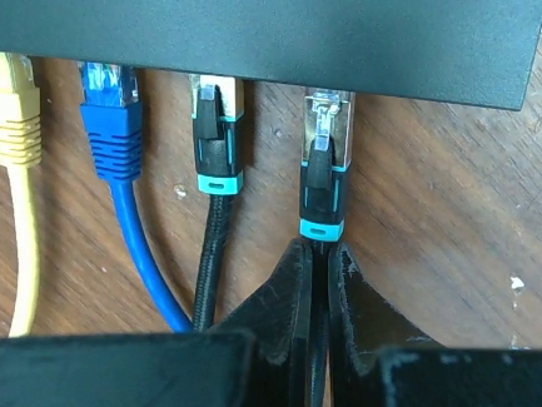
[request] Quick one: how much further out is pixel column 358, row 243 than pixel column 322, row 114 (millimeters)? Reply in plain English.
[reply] Roughly 29 millimeters farther from the camera.
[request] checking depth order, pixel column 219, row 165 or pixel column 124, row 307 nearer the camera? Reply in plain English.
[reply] Pixel column 219, row 165, by the look of it.
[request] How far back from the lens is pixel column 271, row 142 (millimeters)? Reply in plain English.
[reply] About 141 millimeters from the camera.
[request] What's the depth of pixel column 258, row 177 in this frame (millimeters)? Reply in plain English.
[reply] Roughly 146 millimeters.
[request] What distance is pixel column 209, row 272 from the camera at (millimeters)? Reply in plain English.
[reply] Pixel column 209, row 272 sits about 153 millimeters away.
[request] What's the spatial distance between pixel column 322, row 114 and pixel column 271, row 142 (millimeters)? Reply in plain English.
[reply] My estimate is 25 millimeters.
